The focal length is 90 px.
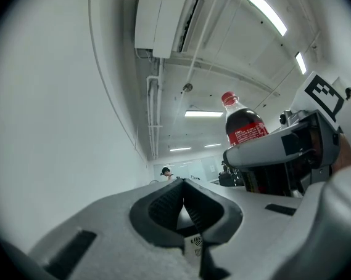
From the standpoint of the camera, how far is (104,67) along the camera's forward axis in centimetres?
56.9

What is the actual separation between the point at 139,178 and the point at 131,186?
2.795ft

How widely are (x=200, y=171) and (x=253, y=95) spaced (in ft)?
16.113

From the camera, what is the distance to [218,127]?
4914 mm

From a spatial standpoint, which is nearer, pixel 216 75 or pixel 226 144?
pixel 216 75

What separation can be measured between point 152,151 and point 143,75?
3.230 metres

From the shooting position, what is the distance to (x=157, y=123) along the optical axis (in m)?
2.374

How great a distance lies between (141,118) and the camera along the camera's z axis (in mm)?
3058

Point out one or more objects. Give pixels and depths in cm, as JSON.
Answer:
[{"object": "bottle", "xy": [244, 124], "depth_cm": 11.2}]

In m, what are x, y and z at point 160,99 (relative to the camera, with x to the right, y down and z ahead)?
(-0.294, -0.787, 1.698)

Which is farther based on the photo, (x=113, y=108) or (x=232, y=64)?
(x=232, y=64)

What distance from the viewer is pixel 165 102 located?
9.241 ft

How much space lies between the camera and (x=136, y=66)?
4.490ft

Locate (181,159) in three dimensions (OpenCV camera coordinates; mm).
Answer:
(381, 1212, 5811)

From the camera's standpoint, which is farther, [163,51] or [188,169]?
[188,169]

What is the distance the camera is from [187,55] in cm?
141.8

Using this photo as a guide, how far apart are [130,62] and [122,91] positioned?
1.996 ft

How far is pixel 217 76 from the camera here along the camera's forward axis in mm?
2087
